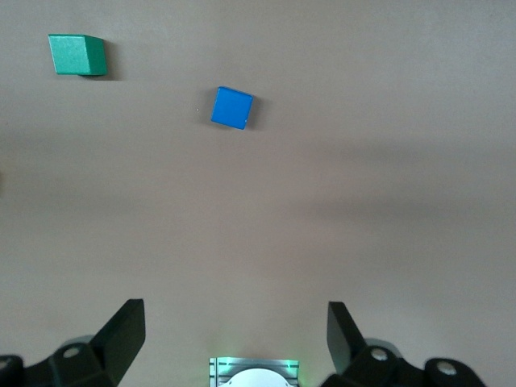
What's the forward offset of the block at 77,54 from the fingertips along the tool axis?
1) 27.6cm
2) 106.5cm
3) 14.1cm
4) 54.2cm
1
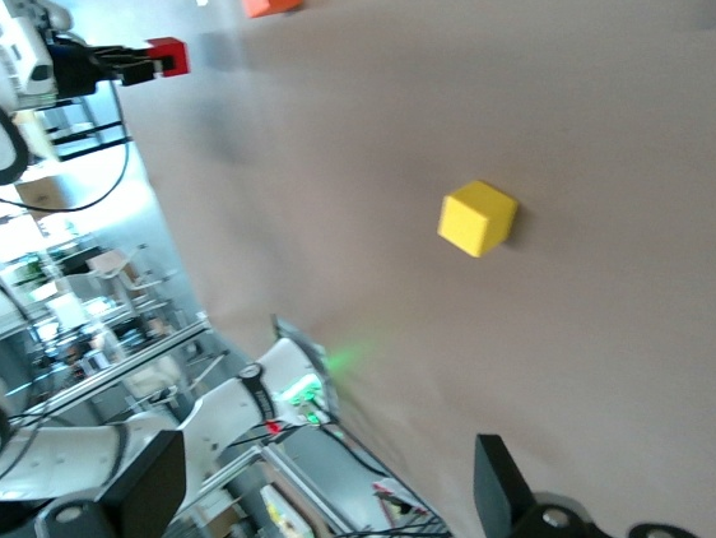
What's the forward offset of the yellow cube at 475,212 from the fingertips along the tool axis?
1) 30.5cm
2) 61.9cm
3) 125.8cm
1
